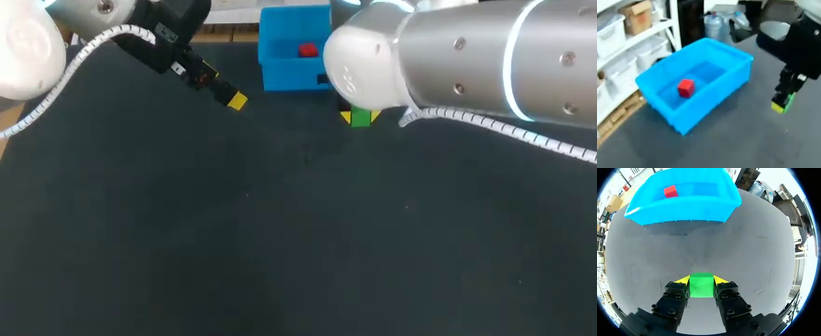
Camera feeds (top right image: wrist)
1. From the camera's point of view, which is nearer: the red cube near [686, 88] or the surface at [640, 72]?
The red cube near [686, 88]
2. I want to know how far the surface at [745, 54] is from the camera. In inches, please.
14.7 inches
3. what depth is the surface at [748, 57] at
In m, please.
0.363 meters
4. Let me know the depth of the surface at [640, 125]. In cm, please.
33.7 centimeters
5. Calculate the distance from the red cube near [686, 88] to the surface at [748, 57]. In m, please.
0.154 meters
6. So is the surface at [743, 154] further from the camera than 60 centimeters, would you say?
No
